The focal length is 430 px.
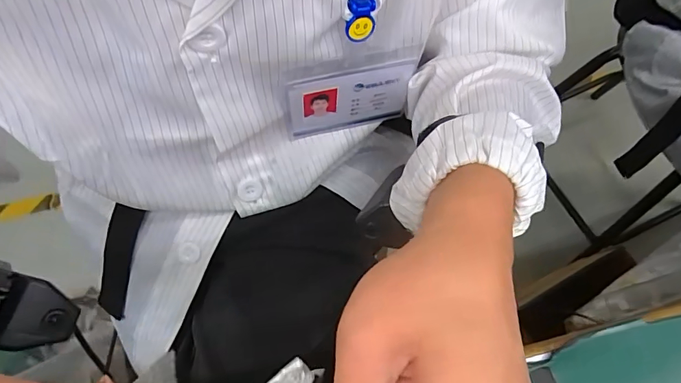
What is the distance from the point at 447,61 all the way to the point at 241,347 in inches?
10.00

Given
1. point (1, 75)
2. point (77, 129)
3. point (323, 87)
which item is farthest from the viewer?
point (323, 87)

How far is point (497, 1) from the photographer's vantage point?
257 millimetres

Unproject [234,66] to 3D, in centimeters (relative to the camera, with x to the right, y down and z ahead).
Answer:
(-6.3, -7.5, 25.4)

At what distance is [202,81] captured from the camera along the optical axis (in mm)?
254

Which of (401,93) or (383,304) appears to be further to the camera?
(401,93)

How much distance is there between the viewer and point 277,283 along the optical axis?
0.345 m

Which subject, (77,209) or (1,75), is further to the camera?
(77,209)

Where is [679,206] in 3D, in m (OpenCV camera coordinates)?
(0.737, 0.032, 0.926)

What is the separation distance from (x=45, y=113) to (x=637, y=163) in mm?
663

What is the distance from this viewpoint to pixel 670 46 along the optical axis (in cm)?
49.4

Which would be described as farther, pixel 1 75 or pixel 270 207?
pixel 270 207

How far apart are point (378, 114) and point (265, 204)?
0.119 metres

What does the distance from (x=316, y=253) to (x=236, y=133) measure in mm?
125

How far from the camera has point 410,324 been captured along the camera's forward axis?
0.145m

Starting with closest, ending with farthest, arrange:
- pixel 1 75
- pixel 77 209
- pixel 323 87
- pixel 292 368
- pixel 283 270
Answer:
pixel 292 368 → pixel 1 75 → pixel 323 87 → pixel 283 270 → pixel 77 209

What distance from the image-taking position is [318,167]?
13.97 inches

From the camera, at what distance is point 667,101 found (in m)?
0.527

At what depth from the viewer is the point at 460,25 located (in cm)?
27.3

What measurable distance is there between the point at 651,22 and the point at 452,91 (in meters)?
0.428

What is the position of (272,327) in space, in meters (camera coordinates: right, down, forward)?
(-0.053, 0.106, 0.331)

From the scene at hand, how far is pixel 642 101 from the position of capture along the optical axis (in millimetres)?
571

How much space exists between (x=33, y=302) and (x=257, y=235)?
16.8 cm
